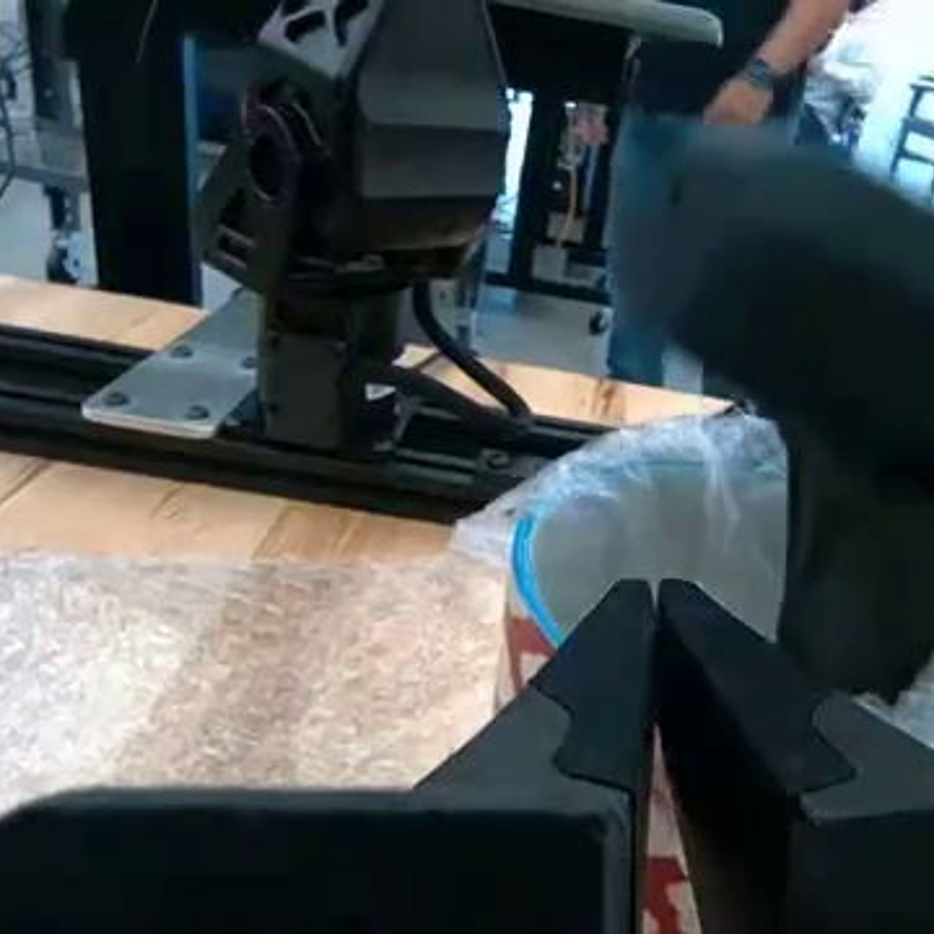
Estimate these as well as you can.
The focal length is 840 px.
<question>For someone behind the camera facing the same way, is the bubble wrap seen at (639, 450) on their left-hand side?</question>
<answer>no</answer>
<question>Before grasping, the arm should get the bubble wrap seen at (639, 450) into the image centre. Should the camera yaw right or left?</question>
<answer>right</answer>
